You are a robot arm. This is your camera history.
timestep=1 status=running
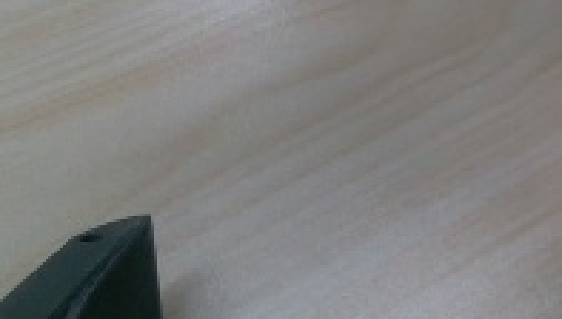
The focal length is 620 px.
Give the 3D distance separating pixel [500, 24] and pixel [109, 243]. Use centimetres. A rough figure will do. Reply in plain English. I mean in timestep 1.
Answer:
The vector from pixel [500, 24] to pixel [109, 243] has a length of 10 centimeters.
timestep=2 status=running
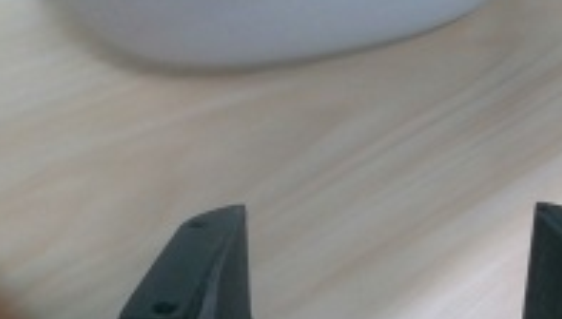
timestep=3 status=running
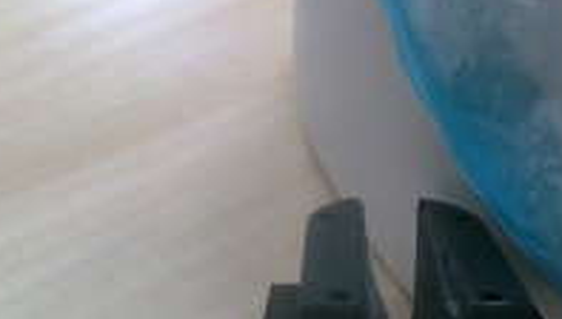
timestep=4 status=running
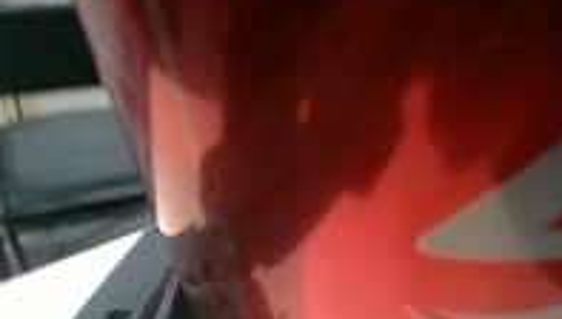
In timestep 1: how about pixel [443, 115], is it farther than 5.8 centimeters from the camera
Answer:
yes
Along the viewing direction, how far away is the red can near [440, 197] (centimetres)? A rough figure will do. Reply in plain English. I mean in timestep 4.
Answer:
Seen from the camera, the red can near [440, 197] lies at a depth of 5 centimeters.
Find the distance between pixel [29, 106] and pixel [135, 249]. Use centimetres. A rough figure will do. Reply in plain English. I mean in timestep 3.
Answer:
The distance of pixel [29, 106] from pixel [135, 249] is about 5 centimeters.
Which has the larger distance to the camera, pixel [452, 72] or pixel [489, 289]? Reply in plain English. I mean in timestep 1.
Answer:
Of pixel [452, 72] and pixel [489, 289], the camera is farther from pixel [452, 72].
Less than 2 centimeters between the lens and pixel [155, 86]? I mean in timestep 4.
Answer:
no
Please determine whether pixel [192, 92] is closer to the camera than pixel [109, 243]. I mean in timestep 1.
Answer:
no
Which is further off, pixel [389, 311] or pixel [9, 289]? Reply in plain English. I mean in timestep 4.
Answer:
Of pixel [389, 311] and pixel [9, 289], the one farther from the camera is pixel [9, 289].
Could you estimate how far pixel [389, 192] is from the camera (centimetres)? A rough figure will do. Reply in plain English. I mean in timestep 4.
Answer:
Measured from the camera, pixel [389, 192] is 5 centimeters away.
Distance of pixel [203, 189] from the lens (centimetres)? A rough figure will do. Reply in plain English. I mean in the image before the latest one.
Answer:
From where the picture was taken, pixel [203, 189] is about 16 centimeters away.
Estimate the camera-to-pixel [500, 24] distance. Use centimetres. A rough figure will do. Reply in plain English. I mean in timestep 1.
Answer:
The estimated depth of pixel [500, 24] from the camera is 14 centimeters.
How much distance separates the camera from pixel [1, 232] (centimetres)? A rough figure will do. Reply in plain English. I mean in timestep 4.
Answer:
Pixel [1, 232] appears at a camera distance of 117 centimeters.
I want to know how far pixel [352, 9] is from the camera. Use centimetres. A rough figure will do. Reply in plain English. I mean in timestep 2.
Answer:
Relative to the camera, pixel [352, 9] sits at a depth of 21 centimeters.
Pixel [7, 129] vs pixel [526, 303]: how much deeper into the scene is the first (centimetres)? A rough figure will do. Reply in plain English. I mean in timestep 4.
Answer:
The additional distance from the camera to pixel [7, 129], beyond pixel [526, 303], is 136 centimeters.
